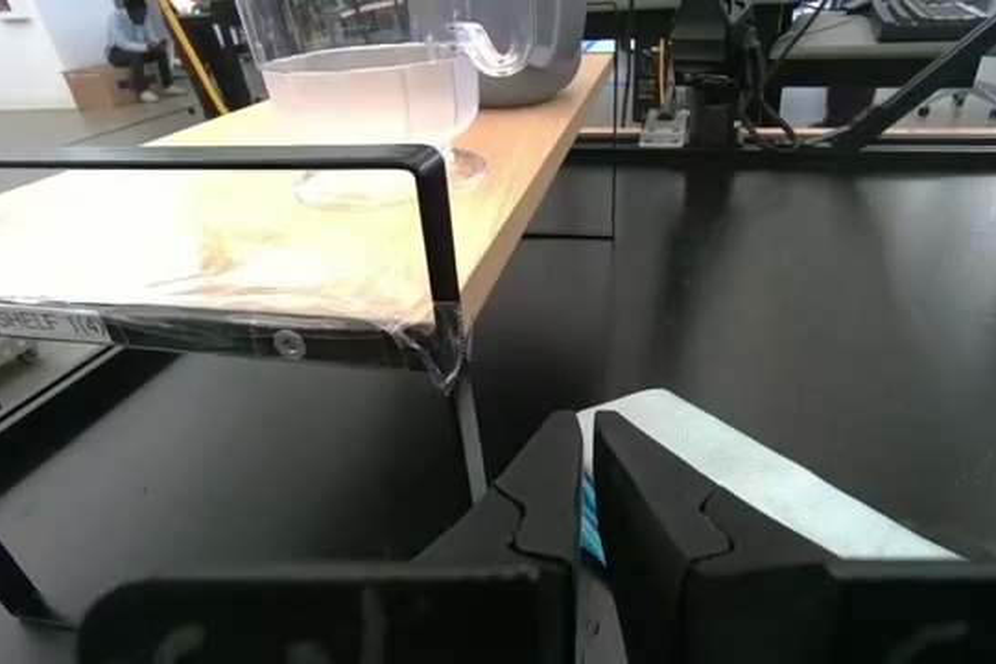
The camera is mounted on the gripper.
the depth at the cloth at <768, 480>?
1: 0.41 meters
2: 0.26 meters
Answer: 2: 0.26 meters
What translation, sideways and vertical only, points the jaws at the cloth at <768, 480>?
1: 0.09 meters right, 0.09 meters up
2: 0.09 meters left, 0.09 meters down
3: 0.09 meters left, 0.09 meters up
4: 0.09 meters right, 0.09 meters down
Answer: 4: 0.09 meters right, 0.09 meters down
